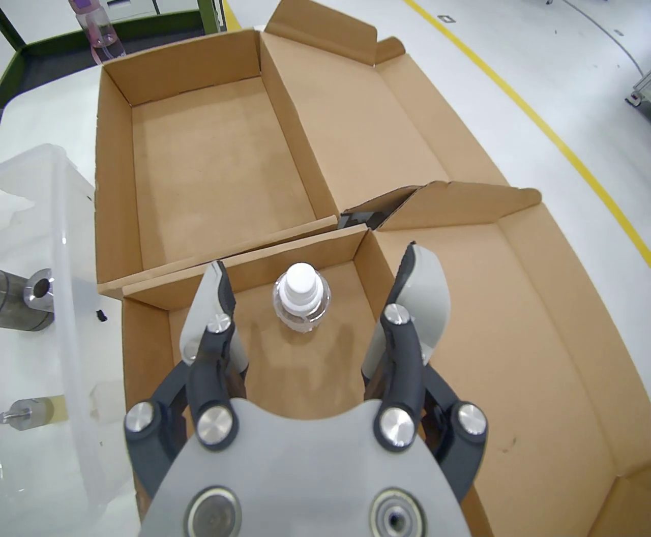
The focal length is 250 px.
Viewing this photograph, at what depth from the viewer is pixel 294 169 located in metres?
0.314

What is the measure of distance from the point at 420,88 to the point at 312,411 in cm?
47.9

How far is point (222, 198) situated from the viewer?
0.975 ft

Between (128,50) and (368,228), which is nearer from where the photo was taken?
(368,228)

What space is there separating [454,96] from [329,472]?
1739mm

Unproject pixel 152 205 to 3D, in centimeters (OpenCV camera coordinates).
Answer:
(-20.4, -6.6, 29.2)

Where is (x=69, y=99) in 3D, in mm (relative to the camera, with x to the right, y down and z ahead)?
(-409, -262, 359)

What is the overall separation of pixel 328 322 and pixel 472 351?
130 millimetres

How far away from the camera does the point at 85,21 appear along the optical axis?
531mm

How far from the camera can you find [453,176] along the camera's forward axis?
33.2cm

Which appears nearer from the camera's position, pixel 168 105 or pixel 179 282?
pixel 179 282

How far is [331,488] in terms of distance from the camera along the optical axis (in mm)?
48

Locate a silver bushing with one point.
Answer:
[42,300]

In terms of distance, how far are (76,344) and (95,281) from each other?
0.063 metres

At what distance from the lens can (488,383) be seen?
0.188m

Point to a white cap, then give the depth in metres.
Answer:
[300, 297], 0.127 metres

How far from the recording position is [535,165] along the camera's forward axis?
115.1 centimetres

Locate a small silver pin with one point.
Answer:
(20, 408)

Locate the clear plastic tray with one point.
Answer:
(67, 243)

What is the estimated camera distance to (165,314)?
242 mm

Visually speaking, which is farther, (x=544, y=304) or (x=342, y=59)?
(x=342, y=59)
